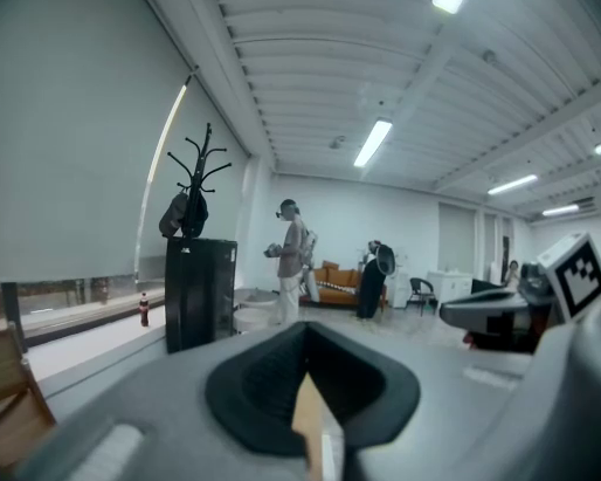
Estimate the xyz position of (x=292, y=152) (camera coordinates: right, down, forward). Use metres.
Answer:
(-0.132, -1.577, 2.958)

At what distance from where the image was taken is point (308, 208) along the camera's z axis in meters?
3.48

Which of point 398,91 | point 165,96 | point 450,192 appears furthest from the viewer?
point 450,192

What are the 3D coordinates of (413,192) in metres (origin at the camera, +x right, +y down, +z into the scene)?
(2.516, -1.053, 3.480)

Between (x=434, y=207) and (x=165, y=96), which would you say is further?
(x=434, y=207)

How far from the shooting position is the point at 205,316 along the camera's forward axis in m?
1.00

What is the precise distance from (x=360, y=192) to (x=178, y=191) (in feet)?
10.61

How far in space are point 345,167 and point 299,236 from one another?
2266mm

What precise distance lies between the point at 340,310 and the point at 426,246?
7.855 ft

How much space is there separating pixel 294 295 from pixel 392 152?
2.67m

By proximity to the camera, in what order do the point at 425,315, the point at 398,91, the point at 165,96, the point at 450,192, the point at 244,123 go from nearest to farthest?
the point at 165,96, the point at 398,91, the point at 244,123, the point at 425,315, the point at 450,192

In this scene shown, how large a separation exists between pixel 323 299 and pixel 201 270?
2331mm

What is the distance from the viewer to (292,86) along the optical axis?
60.05 inches

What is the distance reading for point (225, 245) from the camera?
3.773ft

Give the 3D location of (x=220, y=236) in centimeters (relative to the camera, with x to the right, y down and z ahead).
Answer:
(-98.9, -4.0, 206.3)

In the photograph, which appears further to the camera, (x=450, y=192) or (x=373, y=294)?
(x=450, y=192)

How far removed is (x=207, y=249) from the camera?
39.87 inches

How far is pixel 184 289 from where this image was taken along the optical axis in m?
0.86

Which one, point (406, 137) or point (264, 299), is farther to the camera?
point (406, 137)

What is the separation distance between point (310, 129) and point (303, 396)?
2.79m

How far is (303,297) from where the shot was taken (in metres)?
2.85

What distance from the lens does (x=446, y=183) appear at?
2.86 meters

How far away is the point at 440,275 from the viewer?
3.05 meters
